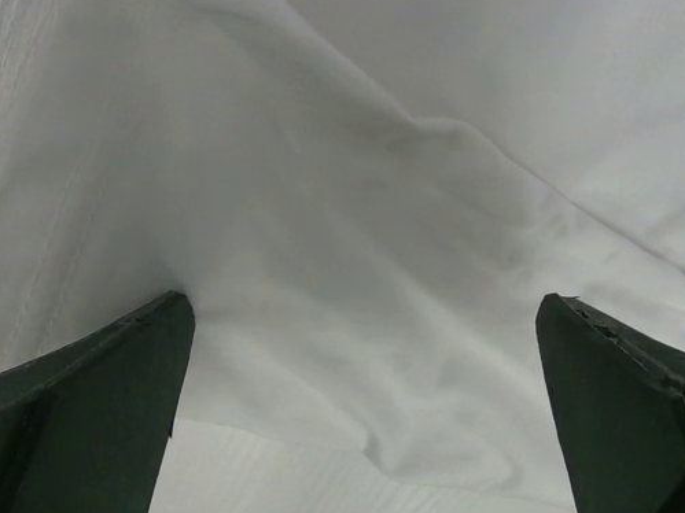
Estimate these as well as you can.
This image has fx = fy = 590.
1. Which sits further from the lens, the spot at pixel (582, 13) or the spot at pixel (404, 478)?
spot at pixel (404, 478)
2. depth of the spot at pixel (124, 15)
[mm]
116
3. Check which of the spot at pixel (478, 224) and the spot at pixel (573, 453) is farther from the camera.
spot at pixel (478, 224)
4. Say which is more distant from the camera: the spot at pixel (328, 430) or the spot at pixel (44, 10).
spot at pixel (328, 430)
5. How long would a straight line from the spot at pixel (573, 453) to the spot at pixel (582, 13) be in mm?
99
